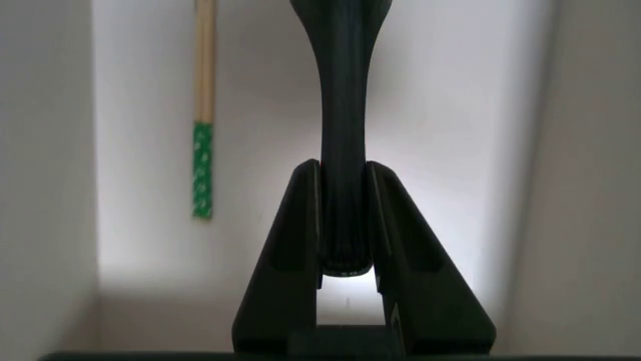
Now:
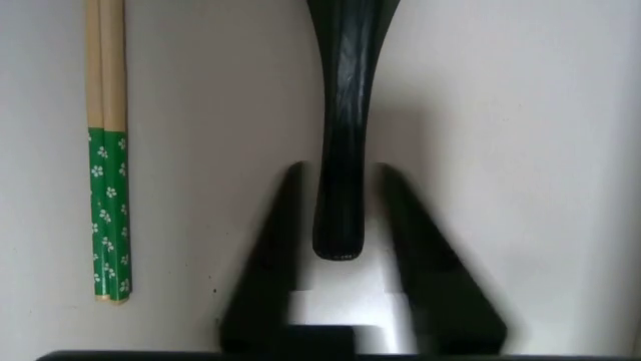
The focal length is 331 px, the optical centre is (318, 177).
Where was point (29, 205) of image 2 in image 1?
[156, 164]
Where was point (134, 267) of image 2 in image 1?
[215, 201]
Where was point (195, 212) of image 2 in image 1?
[250, 171]
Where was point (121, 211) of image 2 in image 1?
[209, 169]
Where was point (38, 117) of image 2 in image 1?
[164, 114]
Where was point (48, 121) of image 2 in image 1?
[169, 116]
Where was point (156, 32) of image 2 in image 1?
[232, 65]
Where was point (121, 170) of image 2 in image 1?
[210, 145]
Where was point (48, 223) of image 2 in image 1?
[166, 175]
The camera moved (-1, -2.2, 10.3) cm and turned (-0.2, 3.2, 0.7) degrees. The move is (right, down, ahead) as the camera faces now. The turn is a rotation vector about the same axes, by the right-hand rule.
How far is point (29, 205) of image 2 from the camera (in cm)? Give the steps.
In image 1: (156, 164)
Lens distortion: small
Without the rotation = (156, 164) rotated by (0.2, -3.2, -0.7) degrees = (132, 165)
Shift in x = 132 − 29 = 103 px
Pixels from centre = 132 − 318 = -186 px
Depth = (focal length × move right − pixels from centre × move ahead) ÷ shift = (331 × (-1) − (-186) × 10.3) ÷ 103 = (-331 − (-1915.8)) ÷ 103 = 1584.8 ÷ 103 = 15.4 cm
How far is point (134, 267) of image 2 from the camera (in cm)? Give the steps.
In image 1: (215, 201)
Lens distortion: small
Without the rotation = (215, 201) rotated by (0.2, -3.2, -0.7) degrees = (195, 202)
Shift in y = 202 − 267 = -65 px
Pixels from centre = 202 − 177 = 25 px
Depth = (focal length × move down − pixels from centre × move ahead) ÷ shift = (331 × (-2.2) − 25 × 10.3) ÷ (-65) = (-728.2 − 257.5) ÷ (-65) = -985.7 ÷ (-65) = 15.2 cm
